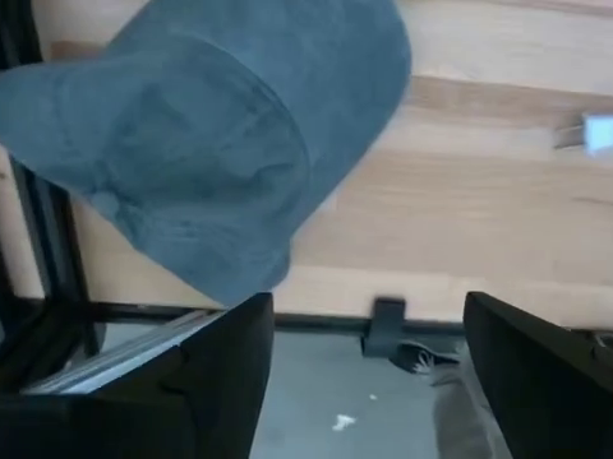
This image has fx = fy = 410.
Question: Where along the depth axis is the surface at (230, 89), counting from the camera? (Unit: cm) A rough figure will do.
Answer: 21 cm

Question: How far is the surface at (483, 309) to the blue-grey cap located at (199, 139)? (Unit: cm) A rough figure will do.
Answer: 16 cm

Question: For this image, is the surface at (289, 225) less than 60 cm away from the camera? (Y/N)
Answer: Y

Question: How far apart are the surface at (479, 185) and the surface at (342, 225) in real space, point to point? (Unit: cm) A rough figure will do.
Answer: 10 cm

Question: hey which is further back, the surface at (483, 309) or the blue-grey cap located at (199, 139)
Answer: the blue-grey cap located at (199, 139)

Question: Estimate the distance from the camera to the surface at (479, 185). (Unit: cm) A rough figure will do.
Answer: 28 cm

Question: The surface at (173, 163) closer than 10 cm to the lens? (Y/N)
Answer: N

Question: Which lies at the greater depth: the surface at (342, 225) or the surface at (231, 430)?
Answer: the surface at (342, 225)

